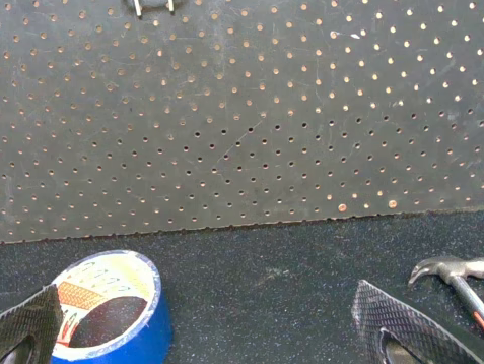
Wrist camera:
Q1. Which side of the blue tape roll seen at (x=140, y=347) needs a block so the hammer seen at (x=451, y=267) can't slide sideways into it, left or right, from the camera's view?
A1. right

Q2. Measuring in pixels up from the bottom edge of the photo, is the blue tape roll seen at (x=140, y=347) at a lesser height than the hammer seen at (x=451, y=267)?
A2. yes

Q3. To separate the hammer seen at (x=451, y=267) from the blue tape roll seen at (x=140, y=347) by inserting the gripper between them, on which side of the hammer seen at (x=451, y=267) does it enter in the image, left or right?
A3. left

